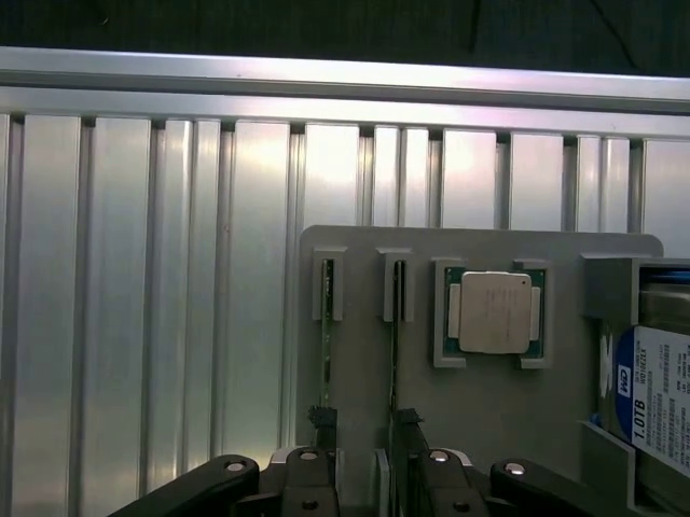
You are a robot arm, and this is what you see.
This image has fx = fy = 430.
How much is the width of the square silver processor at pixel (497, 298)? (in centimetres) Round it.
4 cm

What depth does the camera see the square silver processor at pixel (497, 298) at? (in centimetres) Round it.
22 cm

